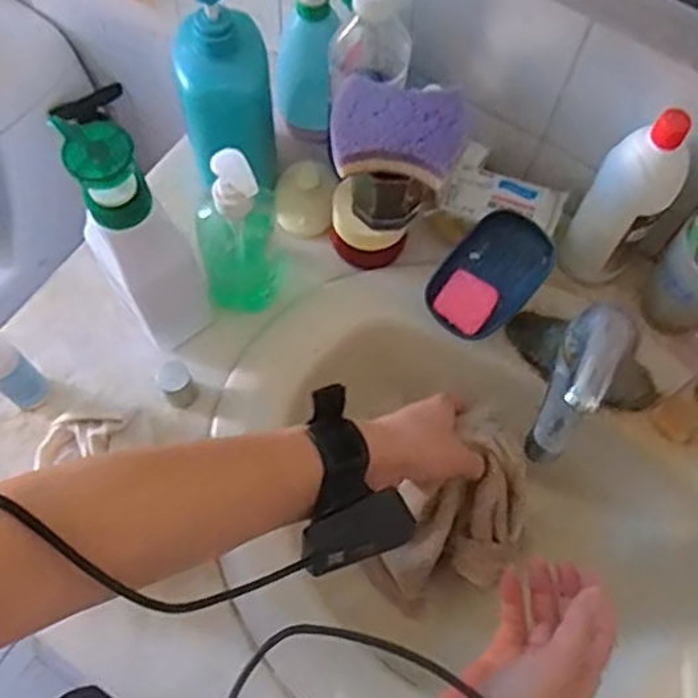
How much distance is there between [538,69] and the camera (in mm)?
617

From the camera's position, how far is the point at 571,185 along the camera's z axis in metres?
0.693

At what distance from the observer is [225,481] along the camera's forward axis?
396mm

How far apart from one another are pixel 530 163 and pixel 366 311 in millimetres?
211

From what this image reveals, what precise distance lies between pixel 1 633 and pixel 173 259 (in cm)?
31.1

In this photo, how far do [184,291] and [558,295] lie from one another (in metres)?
0.354

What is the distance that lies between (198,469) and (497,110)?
0.456m

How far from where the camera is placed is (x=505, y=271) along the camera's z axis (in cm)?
63.8

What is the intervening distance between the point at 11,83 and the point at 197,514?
0.889 meters

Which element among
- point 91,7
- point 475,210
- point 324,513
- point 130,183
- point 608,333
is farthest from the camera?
point 91,7

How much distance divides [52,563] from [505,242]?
0.452 metres

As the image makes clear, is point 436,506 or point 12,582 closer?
point 12,582

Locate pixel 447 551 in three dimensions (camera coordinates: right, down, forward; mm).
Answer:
(86, 177, 649)

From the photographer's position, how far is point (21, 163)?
1.076m

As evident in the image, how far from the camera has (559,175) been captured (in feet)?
2.284

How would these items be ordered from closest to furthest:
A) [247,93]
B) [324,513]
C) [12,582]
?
[12,582] < [324,513] < [247,93]

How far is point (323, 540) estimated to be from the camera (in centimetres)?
44.0

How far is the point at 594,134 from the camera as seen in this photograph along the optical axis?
2.137 ft

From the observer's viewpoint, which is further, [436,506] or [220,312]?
[220,312]

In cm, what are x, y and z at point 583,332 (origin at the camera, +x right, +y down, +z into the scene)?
(17.5, -1.2, 55.6)

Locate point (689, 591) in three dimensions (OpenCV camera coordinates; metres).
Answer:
(0.284, 0.202, 0.620)

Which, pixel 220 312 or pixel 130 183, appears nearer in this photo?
pixel 130 183

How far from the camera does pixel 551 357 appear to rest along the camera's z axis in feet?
2.050
